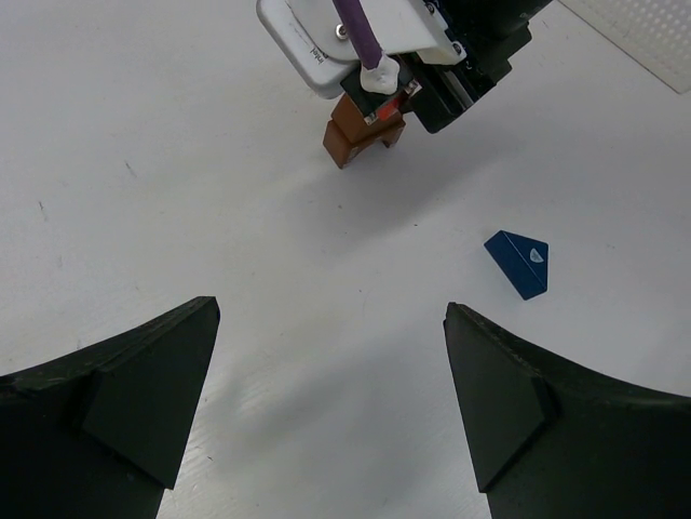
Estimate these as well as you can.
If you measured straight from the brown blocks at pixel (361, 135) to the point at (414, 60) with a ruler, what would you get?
About 13.4 cm
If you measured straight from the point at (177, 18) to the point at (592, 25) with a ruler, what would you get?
About 45.0 cm
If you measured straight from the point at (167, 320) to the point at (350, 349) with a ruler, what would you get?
About 19.6 cm
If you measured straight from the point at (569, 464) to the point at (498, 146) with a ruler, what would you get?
About 37.3 cm
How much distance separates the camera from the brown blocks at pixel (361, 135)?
About 32.3 cm
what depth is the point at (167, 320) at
About 11.8 cm
